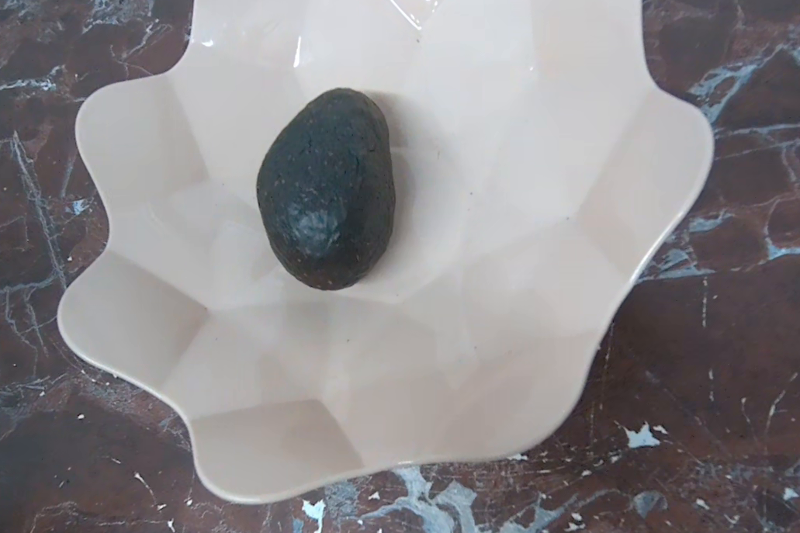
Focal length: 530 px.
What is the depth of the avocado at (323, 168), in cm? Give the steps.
True span ~ 7.9 cm
Edge pixels: (317, 97), (334, 289)
Apparent span = sqrt((334 - 317)**2 + (289 - 97)**2) = 193 px
Distance = focal length * true span / apparent span = 530 * 7.9 / 193 = 21.7 cm
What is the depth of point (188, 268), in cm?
24.1
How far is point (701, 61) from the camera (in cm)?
24.8
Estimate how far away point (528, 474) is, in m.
0.213
